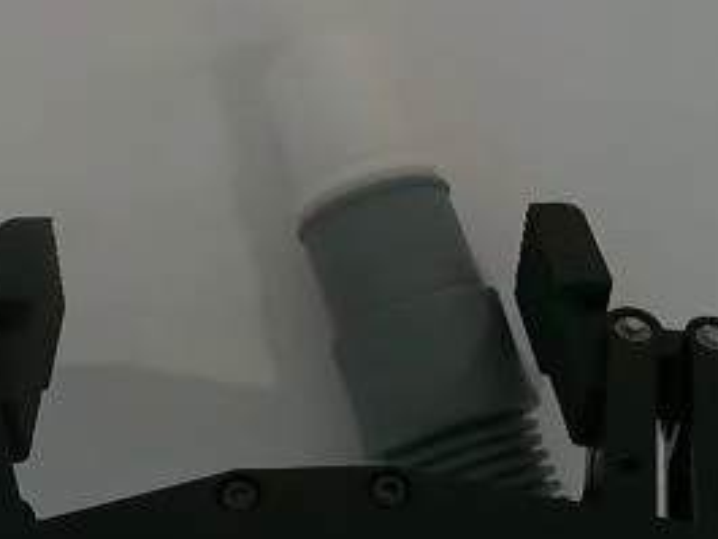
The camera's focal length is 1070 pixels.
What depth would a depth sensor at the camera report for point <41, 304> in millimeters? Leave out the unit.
151
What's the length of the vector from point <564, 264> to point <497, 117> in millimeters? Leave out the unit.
48
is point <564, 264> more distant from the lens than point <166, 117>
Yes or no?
No
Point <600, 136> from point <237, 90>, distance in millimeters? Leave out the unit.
68
